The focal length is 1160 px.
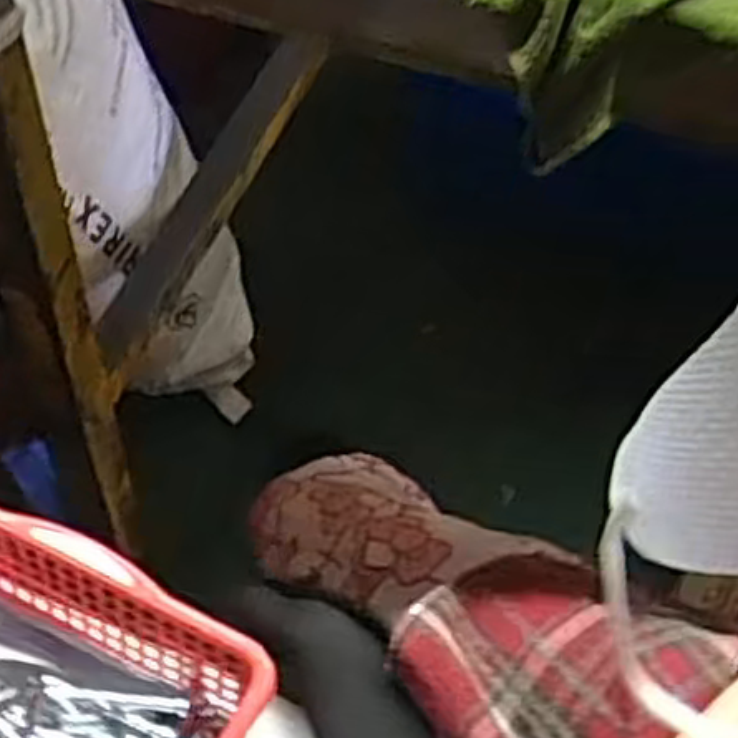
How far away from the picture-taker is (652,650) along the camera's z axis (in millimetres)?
579

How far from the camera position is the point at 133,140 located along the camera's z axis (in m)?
1.156

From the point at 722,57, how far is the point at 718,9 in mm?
19

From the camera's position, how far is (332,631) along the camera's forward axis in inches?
26.00

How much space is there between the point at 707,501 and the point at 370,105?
1.103 metres

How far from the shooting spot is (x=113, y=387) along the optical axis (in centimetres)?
100.6

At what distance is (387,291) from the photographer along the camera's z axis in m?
1.489

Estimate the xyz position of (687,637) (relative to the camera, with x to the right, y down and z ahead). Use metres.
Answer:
(0.158, 0.135, 0.591)

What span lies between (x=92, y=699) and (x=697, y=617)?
327 millimetres

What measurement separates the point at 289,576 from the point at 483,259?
0.803m

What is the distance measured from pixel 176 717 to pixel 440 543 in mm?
185

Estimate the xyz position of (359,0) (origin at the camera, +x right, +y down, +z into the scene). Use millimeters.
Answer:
(-6, -176, 569)

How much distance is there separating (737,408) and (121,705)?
1.707 feet

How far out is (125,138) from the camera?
3.762 ft

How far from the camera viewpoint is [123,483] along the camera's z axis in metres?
1.115

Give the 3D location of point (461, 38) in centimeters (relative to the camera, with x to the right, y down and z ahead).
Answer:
(4.2, -15.1, 55.0)

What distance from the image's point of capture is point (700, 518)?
176mm

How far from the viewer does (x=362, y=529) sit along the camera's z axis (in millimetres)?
718
